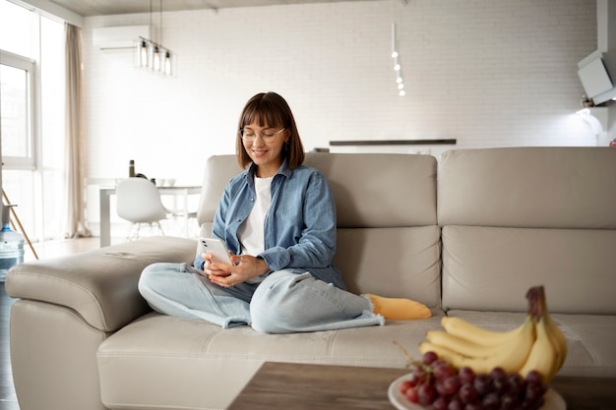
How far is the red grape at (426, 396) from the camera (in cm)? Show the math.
Edge pixels: (426, 383), (426, 406)
Real size ≈ 3.4 cm
Size in pixels = 406 - 383 = 23 px
Focal length ≈ 550 px
Depth = focal length * real size / size in pixels = 550 * 3.4 / 23 = 81.3 cm
